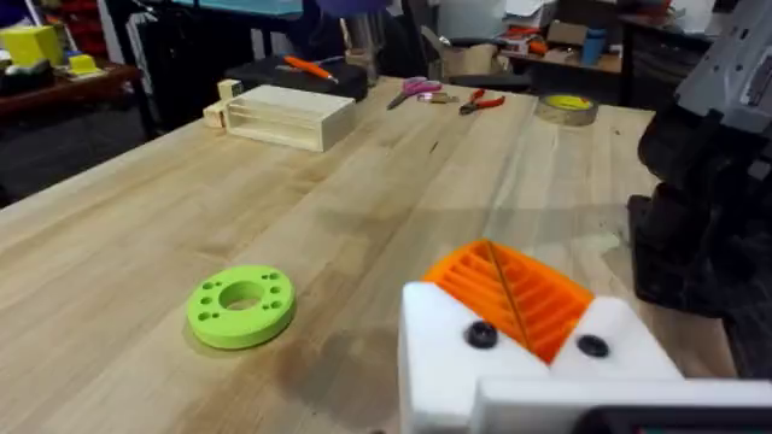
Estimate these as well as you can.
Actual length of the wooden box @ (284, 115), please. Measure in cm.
21.0 cm
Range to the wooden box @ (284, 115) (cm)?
68.4 cm
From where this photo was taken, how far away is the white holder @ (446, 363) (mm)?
104 mm
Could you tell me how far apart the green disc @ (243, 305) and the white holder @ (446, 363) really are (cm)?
32.2 cm
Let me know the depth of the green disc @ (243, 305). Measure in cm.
39.1 cm
